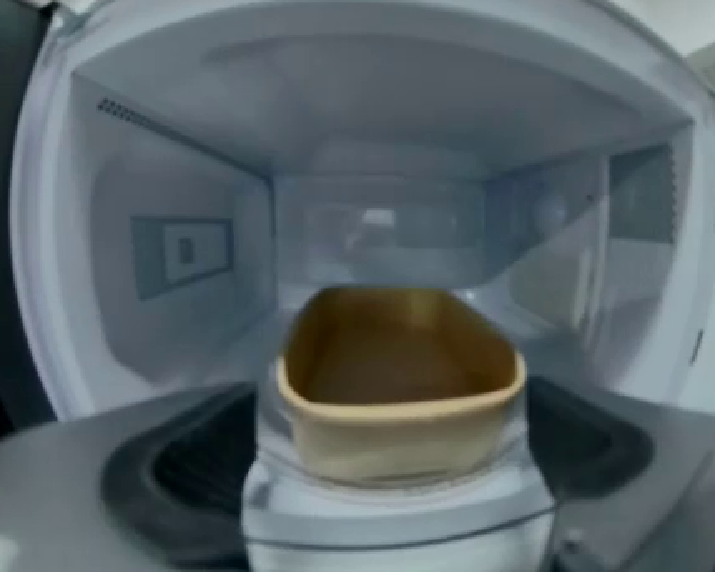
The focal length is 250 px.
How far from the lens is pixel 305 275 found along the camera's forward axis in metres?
0.360

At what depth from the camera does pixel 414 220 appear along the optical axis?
13.07 inches

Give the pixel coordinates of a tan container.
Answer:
[399,378]

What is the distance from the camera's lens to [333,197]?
0.326 metres

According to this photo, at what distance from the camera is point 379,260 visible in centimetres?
35.3

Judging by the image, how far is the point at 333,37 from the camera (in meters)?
0.064

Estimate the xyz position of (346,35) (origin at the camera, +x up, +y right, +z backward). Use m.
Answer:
(0.086, -0.007, -0.063)

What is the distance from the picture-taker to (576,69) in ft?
0.179

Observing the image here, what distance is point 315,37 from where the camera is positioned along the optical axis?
2.50 inches

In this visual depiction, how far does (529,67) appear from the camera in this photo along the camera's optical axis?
0.209 feet

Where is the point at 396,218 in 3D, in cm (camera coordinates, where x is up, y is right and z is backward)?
(9.3, 5.3, -33.2)
